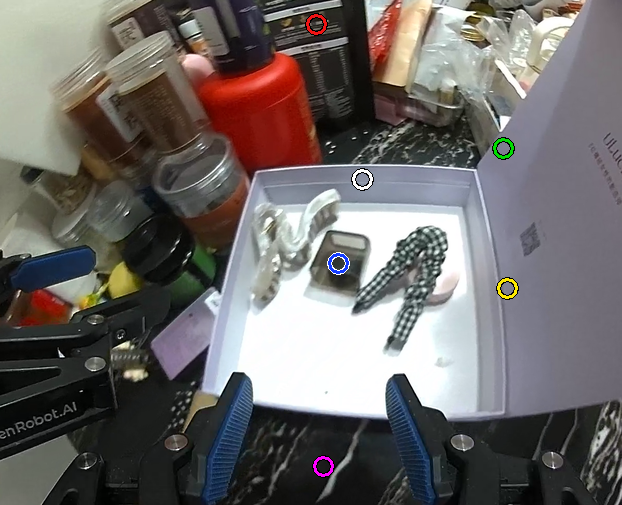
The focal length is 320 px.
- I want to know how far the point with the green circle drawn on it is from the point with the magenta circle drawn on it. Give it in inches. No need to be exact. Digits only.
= 12
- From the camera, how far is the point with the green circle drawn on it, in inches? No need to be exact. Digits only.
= 9
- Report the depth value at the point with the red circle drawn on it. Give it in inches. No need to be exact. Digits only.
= 11
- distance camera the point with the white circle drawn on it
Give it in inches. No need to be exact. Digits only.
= 12
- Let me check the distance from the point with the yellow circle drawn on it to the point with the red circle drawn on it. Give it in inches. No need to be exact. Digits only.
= 13
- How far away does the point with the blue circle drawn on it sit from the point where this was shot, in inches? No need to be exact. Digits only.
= 11
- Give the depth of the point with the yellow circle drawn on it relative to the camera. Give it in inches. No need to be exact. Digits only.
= 8
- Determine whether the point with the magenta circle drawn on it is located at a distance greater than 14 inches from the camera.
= no
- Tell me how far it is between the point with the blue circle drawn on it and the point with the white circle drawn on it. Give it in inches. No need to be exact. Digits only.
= 4
